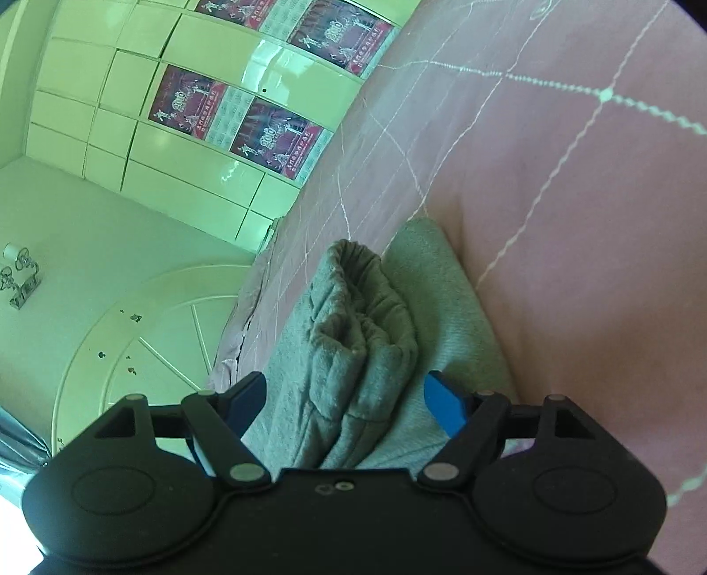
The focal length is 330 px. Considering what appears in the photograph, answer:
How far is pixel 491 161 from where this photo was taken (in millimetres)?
197

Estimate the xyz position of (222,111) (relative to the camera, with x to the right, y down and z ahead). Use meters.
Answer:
(-0.721, -1.084, 1.572)

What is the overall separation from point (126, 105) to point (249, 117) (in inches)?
33.27

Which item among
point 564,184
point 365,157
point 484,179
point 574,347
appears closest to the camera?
point 574,347

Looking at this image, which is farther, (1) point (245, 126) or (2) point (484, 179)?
(1) point (245, 126)

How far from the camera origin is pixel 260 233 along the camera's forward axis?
2.105 metres

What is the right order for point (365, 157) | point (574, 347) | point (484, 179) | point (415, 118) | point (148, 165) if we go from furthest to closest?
point (148, 165), point (365, 157), point (415, 118), point (484, 179), point (574, 347)

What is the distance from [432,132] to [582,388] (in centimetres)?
32.4

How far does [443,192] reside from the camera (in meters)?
0.251

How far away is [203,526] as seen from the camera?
41mm

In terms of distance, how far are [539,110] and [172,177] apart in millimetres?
2156

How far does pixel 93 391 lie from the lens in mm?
971

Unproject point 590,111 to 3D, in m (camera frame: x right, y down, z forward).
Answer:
(0.125, -0.098, 0.114)

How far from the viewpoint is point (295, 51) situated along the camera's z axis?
1.389 metres

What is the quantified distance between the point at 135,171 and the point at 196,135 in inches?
20.17

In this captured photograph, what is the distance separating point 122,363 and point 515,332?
1.442 m

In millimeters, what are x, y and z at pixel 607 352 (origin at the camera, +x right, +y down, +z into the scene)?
(92, 18, 90)

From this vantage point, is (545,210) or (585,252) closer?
(585,252)

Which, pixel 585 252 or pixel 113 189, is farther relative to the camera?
pixel 113 189

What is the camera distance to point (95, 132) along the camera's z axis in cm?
147.8

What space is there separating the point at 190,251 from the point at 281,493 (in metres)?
2.047

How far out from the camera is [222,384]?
3.182ft

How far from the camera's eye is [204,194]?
1892 mm
